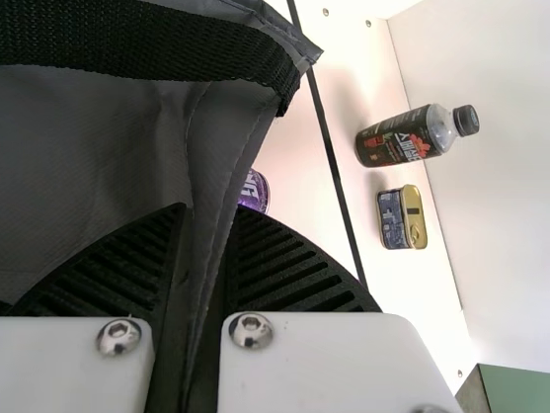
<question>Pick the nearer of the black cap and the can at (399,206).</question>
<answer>black cap</answer>
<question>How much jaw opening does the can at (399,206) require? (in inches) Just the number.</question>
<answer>2.6</answer>
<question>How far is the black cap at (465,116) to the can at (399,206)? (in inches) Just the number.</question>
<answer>6.1</answer>
